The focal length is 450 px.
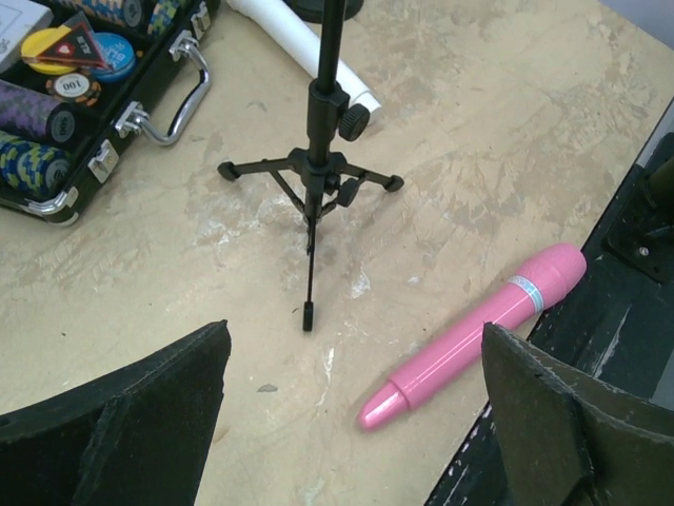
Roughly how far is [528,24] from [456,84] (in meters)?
0.163

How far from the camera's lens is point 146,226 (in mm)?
389

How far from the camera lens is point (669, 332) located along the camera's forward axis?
385 millimetres

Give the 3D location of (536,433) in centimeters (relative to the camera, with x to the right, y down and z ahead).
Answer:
(4.4, 4.0, 9.5)

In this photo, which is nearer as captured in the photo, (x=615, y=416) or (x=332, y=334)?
(x=615, y=416)

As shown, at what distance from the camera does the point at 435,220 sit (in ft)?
1.376

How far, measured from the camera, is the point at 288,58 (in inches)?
19.11

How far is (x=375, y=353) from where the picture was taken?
1.188 feet

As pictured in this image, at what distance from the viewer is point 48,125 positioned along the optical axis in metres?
0.375

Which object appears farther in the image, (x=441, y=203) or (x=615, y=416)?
(x=441, y=203)

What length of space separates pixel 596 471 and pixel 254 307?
0.318 m

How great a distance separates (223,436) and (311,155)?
0.206 metres

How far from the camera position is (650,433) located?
58mm

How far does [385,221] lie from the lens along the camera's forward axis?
0.414 metres

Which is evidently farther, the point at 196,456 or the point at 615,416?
the point at 196,456

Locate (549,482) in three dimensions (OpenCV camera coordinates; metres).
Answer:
(0.043, 0.047, 0.088)

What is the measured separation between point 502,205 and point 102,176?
35.8 centimetres
